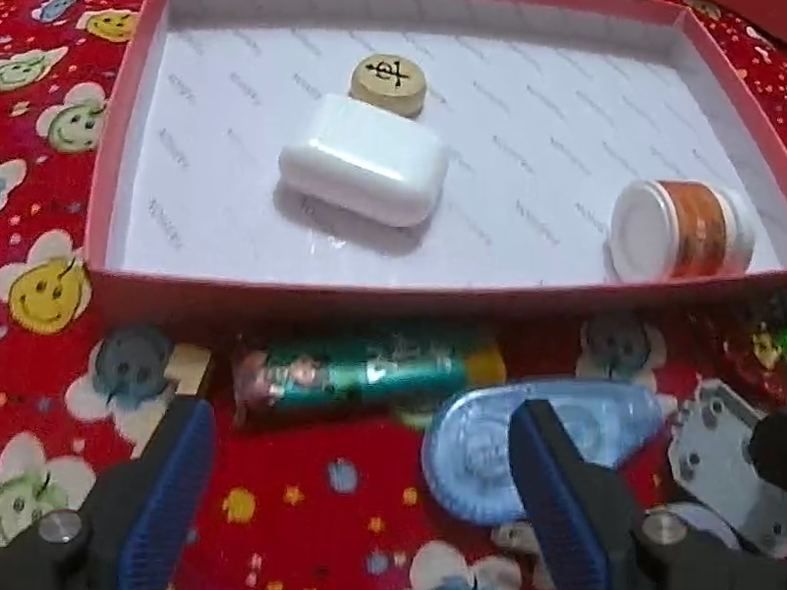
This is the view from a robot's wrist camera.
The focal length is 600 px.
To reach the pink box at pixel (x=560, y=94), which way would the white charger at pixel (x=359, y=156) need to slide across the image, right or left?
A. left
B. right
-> B. right
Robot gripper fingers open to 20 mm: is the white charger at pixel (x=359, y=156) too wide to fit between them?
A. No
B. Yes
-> B. Yes
